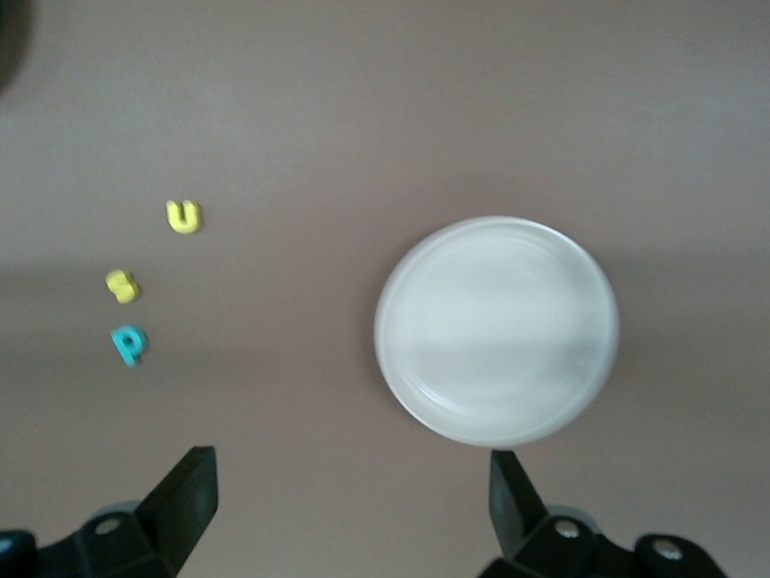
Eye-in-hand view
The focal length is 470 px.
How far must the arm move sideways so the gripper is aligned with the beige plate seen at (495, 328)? Right 107 millimeters.
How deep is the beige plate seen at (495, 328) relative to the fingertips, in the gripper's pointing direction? ~246 millimeters.
